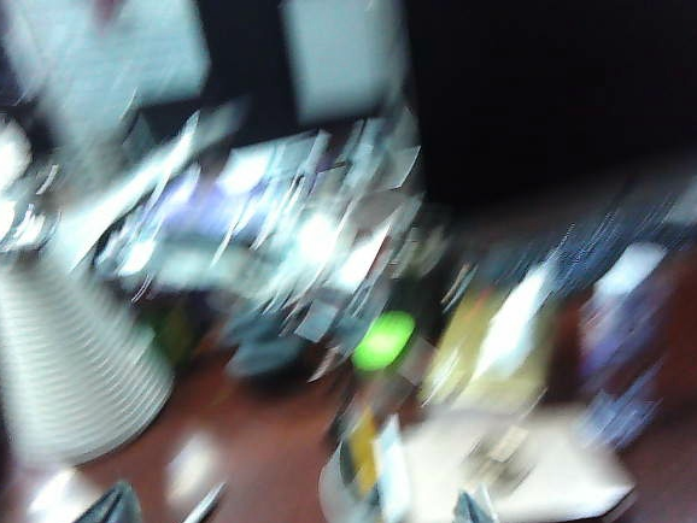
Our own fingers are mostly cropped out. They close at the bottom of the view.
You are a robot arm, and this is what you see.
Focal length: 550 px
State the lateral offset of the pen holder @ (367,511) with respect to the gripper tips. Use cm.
right by 2.3 centimetres

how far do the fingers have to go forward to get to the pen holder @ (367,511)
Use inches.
7.5 inches

